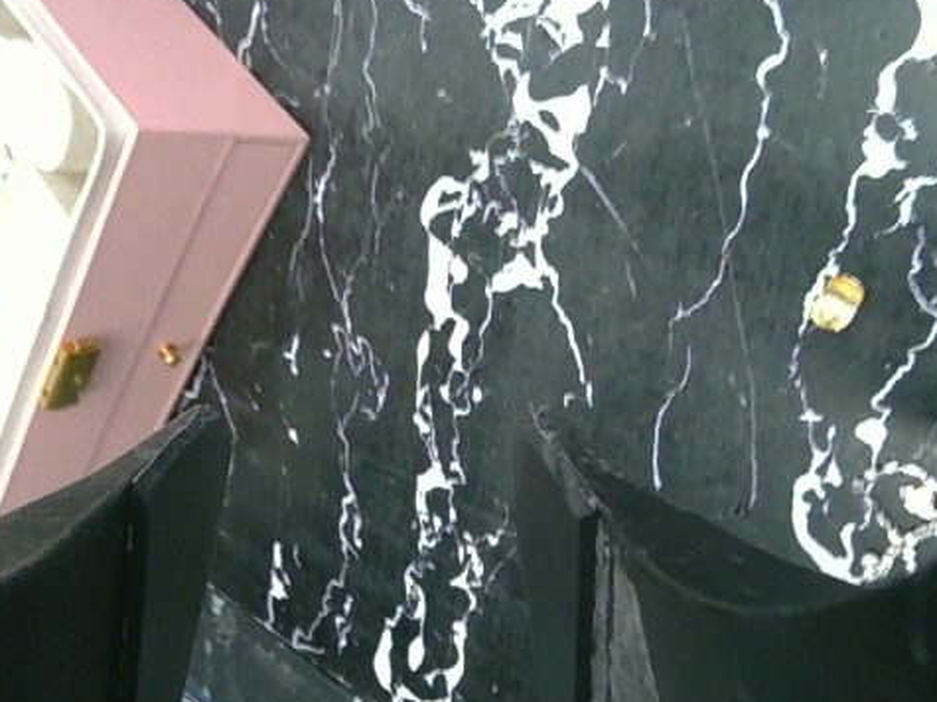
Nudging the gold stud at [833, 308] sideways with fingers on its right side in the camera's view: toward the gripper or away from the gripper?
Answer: toward the gripper
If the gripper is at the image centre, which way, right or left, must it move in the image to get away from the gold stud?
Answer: left
